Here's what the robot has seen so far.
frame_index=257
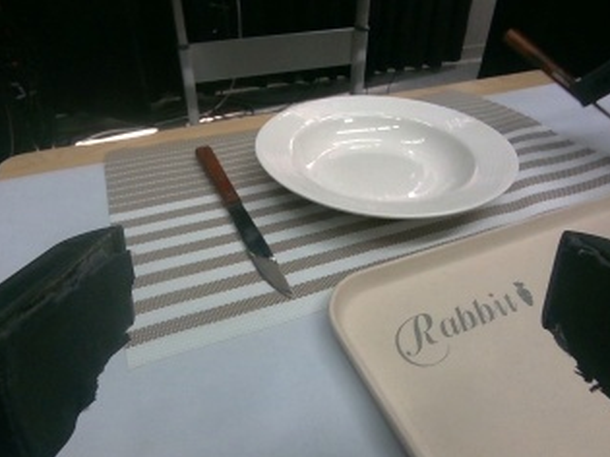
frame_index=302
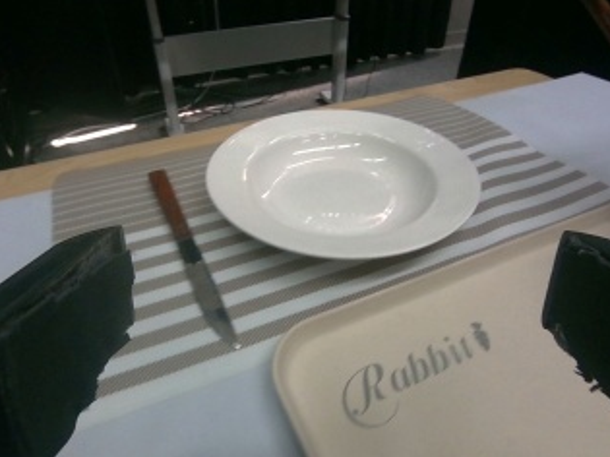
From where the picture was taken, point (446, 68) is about 96.6 in away.
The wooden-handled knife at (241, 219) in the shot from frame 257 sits 12.5 in from the camera.
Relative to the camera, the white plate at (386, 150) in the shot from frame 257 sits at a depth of 15.8 in.
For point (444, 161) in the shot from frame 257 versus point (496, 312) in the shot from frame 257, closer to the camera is point (496, 312) in the shot from frame 257.
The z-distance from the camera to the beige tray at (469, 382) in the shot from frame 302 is 9.0 in.
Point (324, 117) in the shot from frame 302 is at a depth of 16.3 in.
